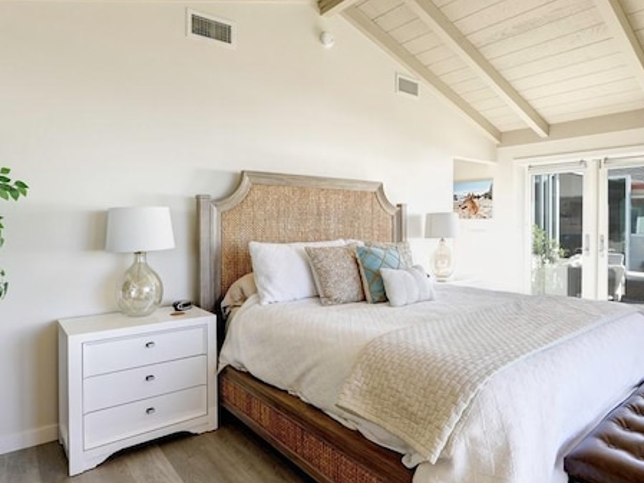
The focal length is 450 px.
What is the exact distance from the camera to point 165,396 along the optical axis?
101 inches

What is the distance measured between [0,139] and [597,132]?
15.8 ft

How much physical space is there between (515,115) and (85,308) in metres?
4.35

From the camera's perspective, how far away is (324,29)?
12.1 ft

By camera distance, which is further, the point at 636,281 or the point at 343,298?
the point at 636,281

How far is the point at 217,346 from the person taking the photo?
2.90 metres

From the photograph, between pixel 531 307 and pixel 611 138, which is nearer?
pixel 531 307

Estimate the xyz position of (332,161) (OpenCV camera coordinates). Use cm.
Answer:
(10, -69, 379)

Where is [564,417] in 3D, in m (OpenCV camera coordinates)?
(0.87, 0.63, 1.55)

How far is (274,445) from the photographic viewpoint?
2298 mm

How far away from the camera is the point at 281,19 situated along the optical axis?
3.45 metres

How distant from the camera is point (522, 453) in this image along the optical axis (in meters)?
1.35

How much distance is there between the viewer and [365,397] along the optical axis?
170 centimetres

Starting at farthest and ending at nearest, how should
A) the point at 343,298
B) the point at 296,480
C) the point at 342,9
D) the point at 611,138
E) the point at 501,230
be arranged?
the point at 501,230
the point at 611,138
the point at 342,9
the point at 343,298
the point at 296,480

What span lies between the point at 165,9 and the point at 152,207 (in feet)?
4.27

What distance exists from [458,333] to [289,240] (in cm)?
179

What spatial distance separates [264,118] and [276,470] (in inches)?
92.2

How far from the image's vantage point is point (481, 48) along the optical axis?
3701 millimetres

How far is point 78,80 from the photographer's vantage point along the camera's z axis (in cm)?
268

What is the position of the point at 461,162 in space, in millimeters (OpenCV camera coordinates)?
(1790, -1012, 5544)

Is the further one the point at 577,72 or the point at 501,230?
the point at 501,230

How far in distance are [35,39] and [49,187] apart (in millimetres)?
805

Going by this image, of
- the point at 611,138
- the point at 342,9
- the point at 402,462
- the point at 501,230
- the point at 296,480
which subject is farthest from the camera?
the point at 501,230
